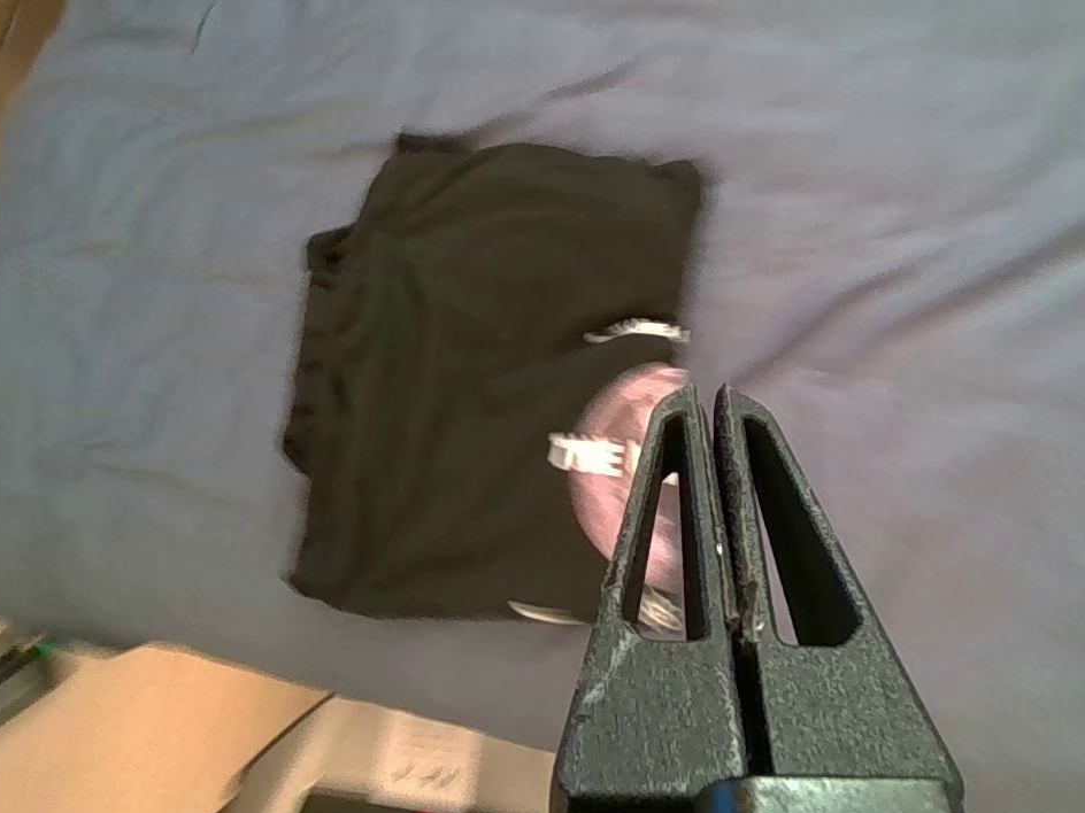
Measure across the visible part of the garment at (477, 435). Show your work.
Actual span ≈ 29.9 cm
Endpoints: (454, 615), (515, 145)
Span in the image = √((515 − 454)² + (615 − 145)²) = 474 px
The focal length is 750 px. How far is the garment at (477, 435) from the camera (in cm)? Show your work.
Depth = focal length × actual span ÷ span in the image = 750 × 29.9 ÷ 474 = 47.3 cm
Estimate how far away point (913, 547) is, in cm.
39.8
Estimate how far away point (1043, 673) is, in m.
0.37
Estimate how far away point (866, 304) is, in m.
0.44
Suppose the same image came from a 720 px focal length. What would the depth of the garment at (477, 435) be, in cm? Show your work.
Depth = focal length × actual span ÷ span in the image = 720 × 29.9 ÷ 474 = 45.4 cm
